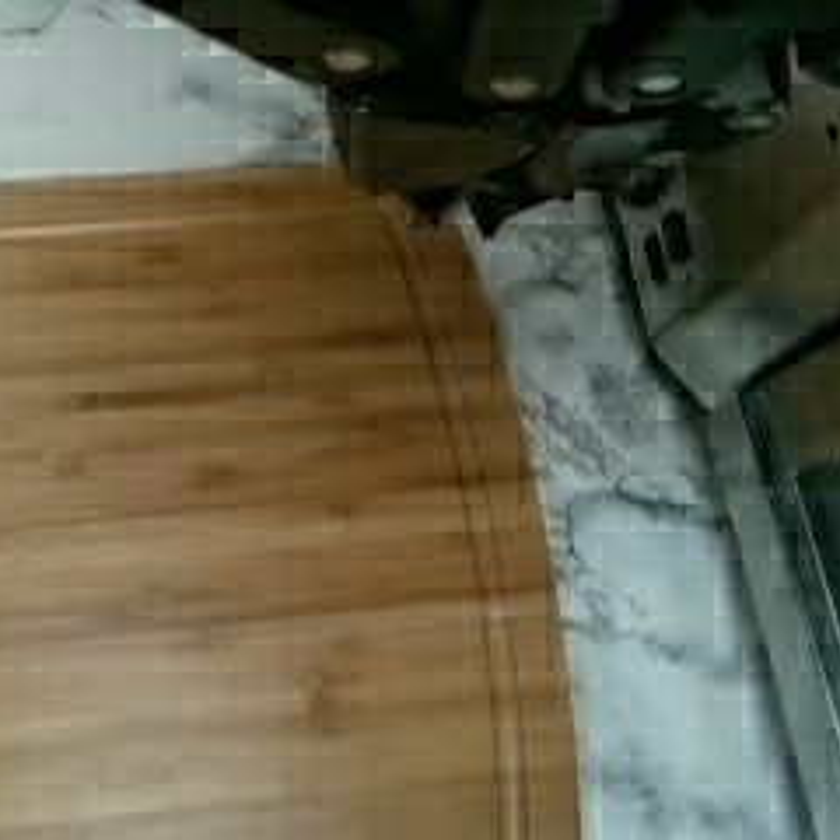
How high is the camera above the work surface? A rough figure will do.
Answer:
About 365 millimetres.
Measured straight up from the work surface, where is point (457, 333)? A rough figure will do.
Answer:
About 17 millimetres.
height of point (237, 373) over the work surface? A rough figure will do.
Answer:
About 18 millimetres.
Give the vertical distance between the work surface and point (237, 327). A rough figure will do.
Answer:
About 18 millimetres.
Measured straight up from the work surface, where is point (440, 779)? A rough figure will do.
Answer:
About 17 millimetres.
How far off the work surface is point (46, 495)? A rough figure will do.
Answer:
About 18 millimetres.
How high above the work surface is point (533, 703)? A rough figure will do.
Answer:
About 16 millimetres.
